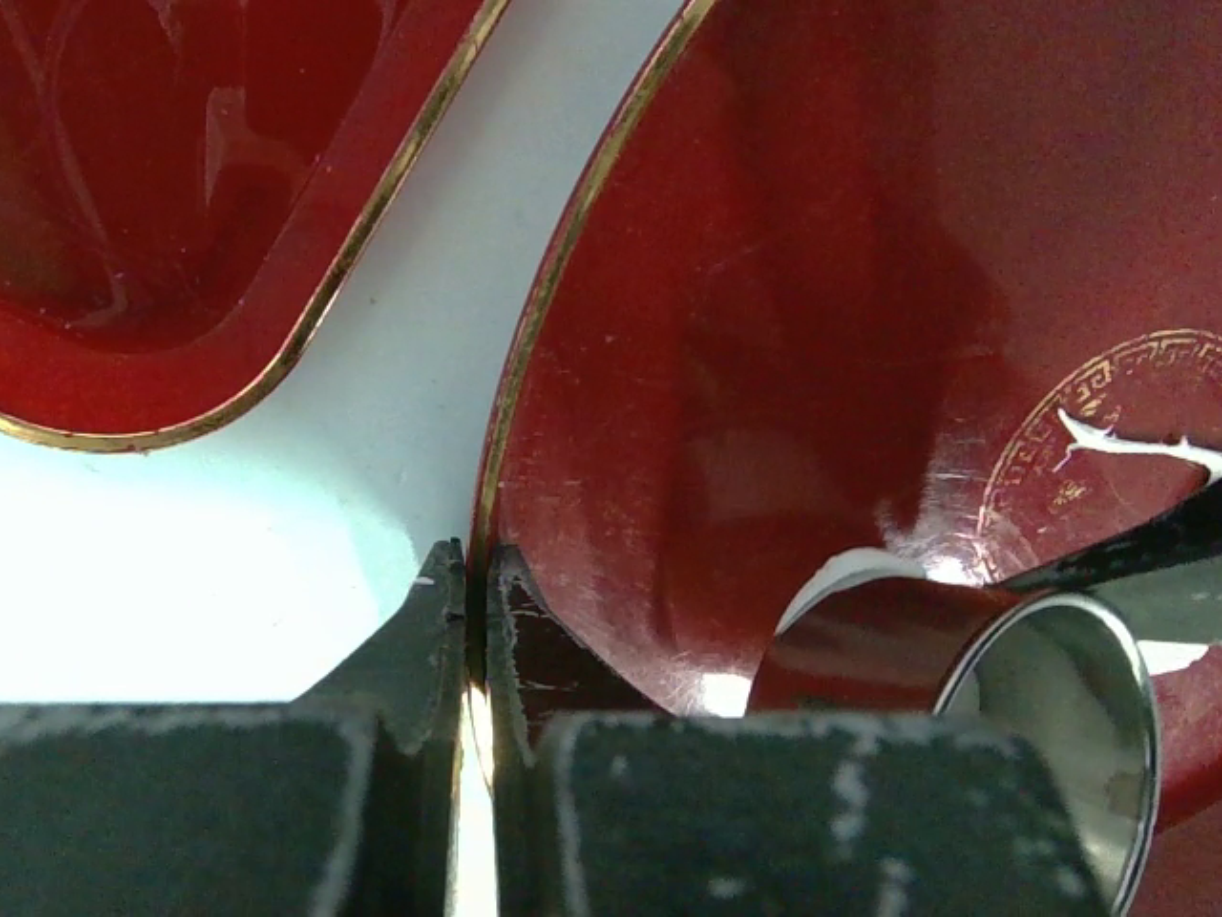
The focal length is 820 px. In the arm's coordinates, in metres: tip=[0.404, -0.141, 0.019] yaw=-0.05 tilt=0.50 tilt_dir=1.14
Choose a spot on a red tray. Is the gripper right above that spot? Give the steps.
Red tray: pixel (927, 230)
Where the gripper would land: (476, 550)
Error right in the picture ~ 0.080 m
Error up in the picture ~ 0.056 m
Picture right, in the arm's axes = (cos(yaw), sin(yaw)) = (cos(-0.05), sin(-0.05)) = (0.999, -0.050)
Picture up, in the arm's axes = (-sin(yaw), cos(yaw)) = (0.050, 0.999)
Move = error right * picture right + error up * picture up = 0.080 * (0.999, -0.050) + 0.056 * (0.050, 0.999) = (0.083, 0.052) m
Goal = tip + move = (0.404, -0.141) + (0.083, 0.052) = (0.487, -0.089) m
Distance to move = sqrt(0.083**2 + 0.052**2) = 0.098 m
Lined up (within 0.02 m)? 0.098 >= 0.02, so no
